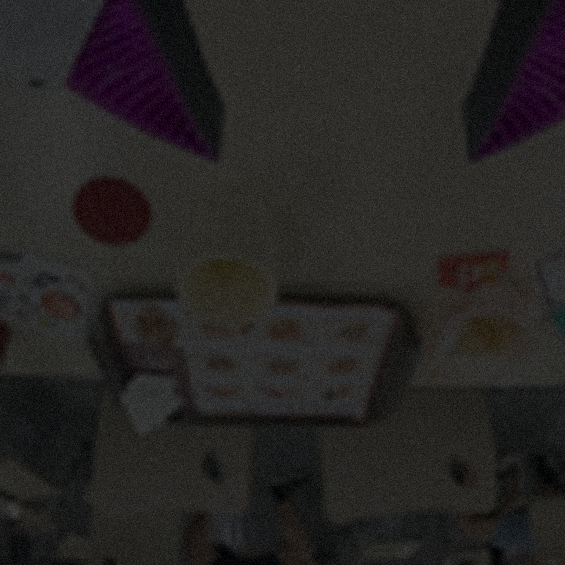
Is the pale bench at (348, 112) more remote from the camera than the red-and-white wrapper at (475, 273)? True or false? False.
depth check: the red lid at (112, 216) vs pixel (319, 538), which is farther Pixel (319, 538).
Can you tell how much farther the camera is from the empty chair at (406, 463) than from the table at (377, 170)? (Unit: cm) About 42.5 centimetres.
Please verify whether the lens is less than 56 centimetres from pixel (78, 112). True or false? True.
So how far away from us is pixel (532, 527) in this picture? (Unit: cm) About 179.7 centimetres.
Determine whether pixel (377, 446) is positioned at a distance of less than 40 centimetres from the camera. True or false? False.
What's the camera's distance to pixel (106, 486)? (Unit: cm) About 89.9 centimetres.
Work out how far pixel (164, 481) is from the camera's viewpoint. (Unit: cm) About 87.7 centimetres.
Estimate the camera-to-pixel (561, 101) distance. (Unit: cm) About 10.1 centimetres.
